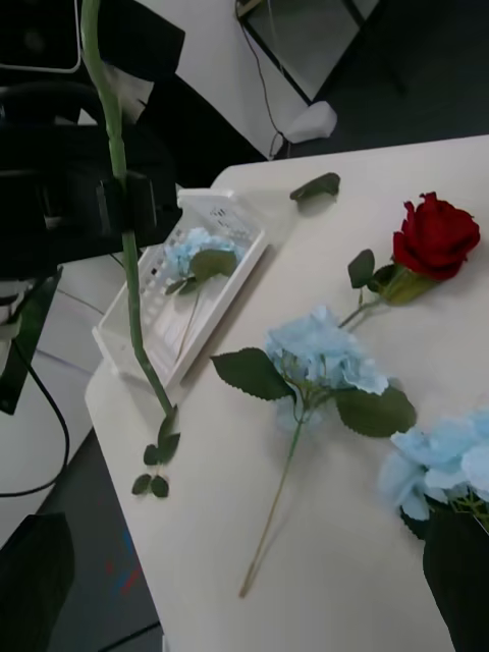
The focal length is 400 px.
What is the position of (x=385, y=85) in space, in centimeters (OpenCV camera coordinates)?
(74.6, -123.6, 202.0)

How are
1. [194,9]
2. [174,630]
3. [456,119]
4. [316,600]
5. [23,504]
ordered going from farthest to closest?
[23,504] → [194,9] → [456,119] → [174,630] → [316,600]

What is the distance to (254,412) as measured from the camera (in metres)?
0.55

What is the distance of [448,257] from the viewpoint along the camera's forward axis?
397 millimetres

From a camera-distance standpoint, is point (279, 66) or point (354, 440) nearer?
point (354, 440)

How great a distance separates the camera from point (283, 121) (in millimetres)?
2514

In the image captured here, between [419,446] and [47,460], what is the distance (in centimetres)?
254.3

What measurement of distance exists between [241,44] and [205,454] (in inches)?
94.47

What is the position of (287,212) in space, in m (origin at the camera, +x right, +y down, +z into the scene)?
(0.088, -0.209, 0.728)

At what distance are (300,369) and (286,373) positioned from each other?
0.02m

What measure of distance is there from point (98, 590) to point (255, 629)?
1933 mm

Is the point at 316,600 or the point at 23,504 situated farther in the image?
the point at 23,504

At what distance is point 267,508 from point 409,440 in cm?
21.0

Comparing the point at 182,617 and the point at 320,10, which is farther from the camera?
the point at 320,10

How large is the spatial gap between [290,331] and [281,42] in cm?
250.5

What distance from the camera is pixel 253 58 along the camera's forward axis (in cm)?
226.6

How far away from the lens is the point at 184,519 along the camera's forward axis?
0.55 meters

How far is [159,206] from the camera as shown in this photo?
0.747 ft

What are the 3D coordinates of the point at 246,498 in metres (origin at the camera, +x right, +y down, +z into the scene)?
(0.008, 0.209, 0.486)

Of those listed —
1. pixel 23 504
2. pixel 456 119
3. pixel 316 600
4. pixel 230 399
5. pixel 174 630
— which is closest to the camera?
pixel 316 600

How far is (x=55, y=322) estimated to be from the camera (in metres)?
2.11

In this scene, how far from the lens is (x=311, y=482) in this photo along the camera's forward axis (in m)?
0.43

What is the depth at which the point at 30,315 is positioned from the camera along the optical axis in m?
1.75
